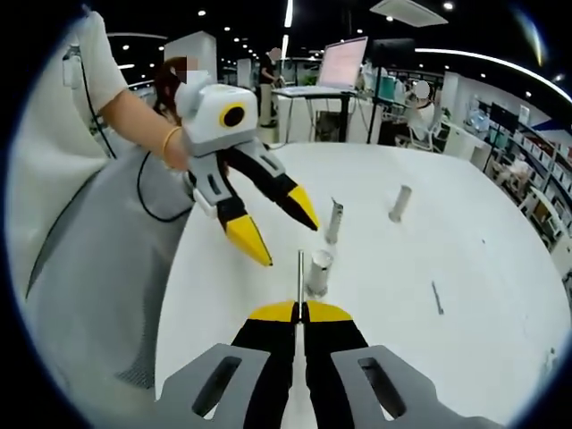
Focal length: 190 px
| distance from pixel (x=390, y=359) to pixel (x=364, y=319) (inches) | 6.1 |
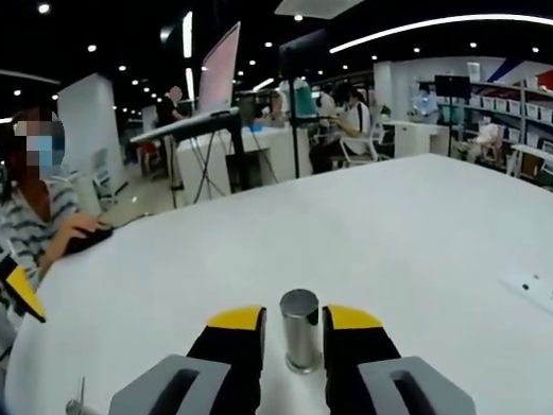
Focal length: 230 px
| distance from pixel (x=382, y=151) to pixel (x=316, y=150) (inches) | 62.2 |
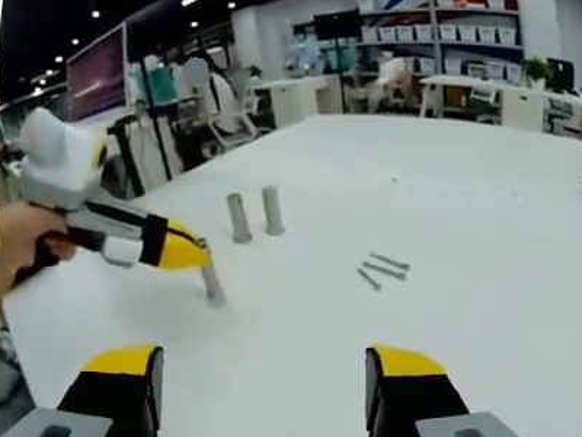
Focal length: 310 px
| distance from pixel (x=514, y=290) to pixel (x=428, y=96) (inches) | 125.2 |
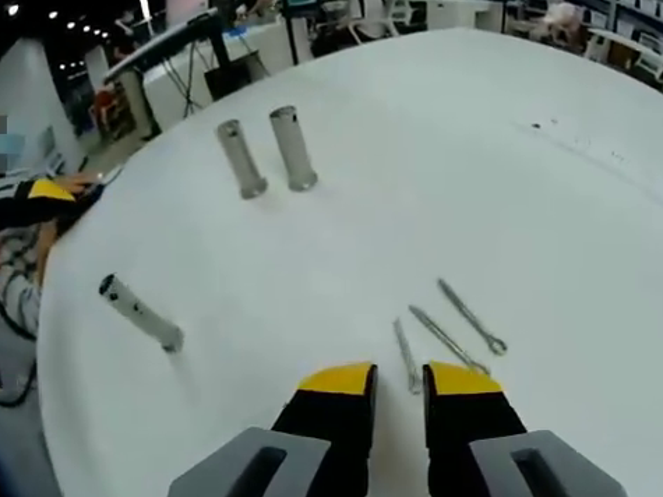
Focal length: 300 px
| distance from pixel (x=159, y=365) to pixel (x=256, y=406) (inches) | 3.0 |
